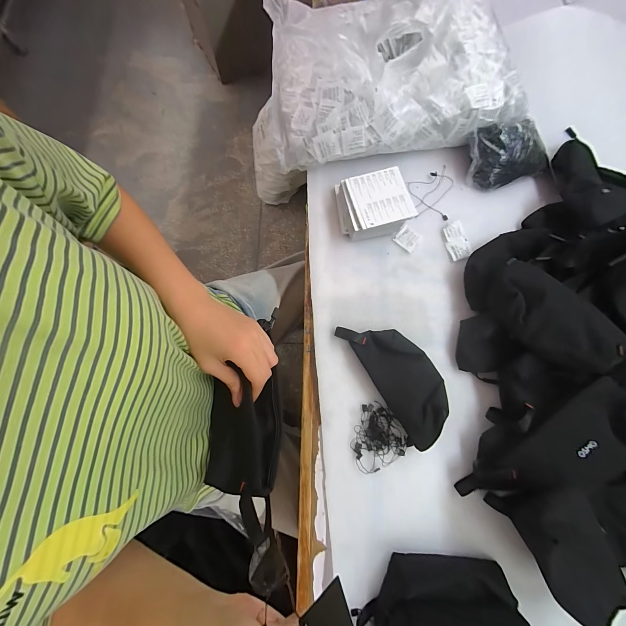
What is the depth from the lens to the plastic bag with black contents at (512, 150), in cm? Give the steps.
Edge pixels: (467, 175), (547, 155)
True span parallel to the image plane ≈ 15.5 cm
Apparent span = √((547 - 467)² + (175 - 155)²) = 82 px
Focal length ≈ 280 px
Distance from the camera = focal length · true span / apparent span = 280 · 15.5 / 82 = 52.9 cm
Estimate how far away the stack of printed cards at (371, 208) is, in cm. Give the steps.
Edge pixels: (338, 214), (410, 196)
True span parallel to the image plane ≈ 13.4 cm
Apparent span = √((410 - 338)² + (214 - 196)²) = 74 px
Distance from the camera = focal length · true span / apparent span = 280 · 13.4 / 74 = 50.7 cm
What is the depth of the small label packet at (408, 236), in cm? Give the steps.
Edge pixels: (398, 231), (417, 246)
True span parallel to the image plane ≈ 4.4 cm
Apparent span = √((417 - 398)² + (246 - 231)²) = 24 px
Distance from the camera = focal length · true span / apparent span = 280 · 4.4 / 24 = 51.3 cm
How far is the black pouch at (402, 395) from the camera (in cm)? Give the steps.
Edge pixels: (340, 327), (425, 451)
True span parallel to the image plane ≈ 23.7 cm
Apparent span = √((425 - 340)² + (451 - 327)²) = 150 px
Distance from the camera = focal length · true span / apparent span = 280 · 23.7 / 150 = 44.2 cm
